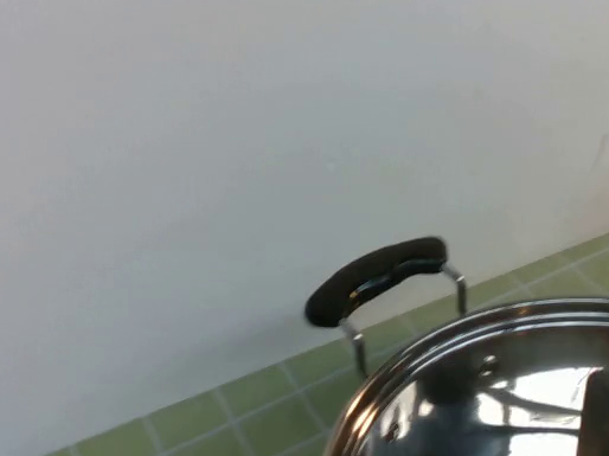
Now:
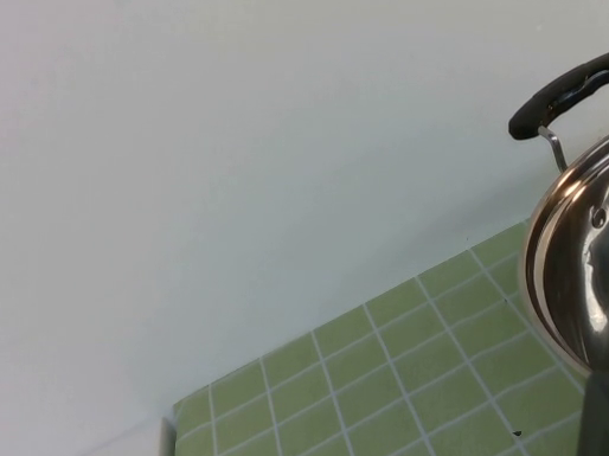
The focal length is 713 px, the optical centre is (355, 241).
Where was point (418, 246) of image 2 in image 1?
[157, 384]
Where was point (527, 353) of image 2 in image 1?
out of view
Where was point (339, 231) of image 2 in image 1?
[57, 364]
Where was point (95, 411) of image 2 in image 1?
out of view
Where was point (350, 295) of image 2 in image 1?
[57, 439]
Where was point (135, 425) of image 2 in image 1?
out of view
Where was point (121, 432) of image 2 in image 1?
out of view
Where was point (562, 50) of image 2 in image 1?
[354, 193]
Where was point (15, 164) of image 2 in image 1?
out of view
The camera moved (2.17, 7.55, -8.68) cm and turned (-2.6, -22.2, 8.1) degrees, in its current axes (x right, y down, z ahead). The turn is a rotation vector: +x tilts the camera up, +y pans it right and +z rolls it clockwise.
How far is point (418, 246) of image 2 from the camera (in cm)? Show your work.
Same point in image 1: (157, 384)
Lens distortion: small
With the camera's turn undone = (157, 384) rotated by (2.6, 22.2, -8.1) degrees = (457, 353)
Disparity in y = 353 - 246 = 107 px
Pixels from centre = 353 - 241 = 112 px
Depth = (focal length * move down - pixels from centre * move ahead) / disparity = (713 * 7.55 - 112 * (-8.68)) / 107 = (5383.15 - (-972.16)) / 107 = 6355.31 / 107 = 59.4 cm
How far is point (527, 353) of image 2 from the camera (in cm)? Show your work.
Same point in image 1: out of view, so can't triangulate
Estimated depth: about 48.7 cm
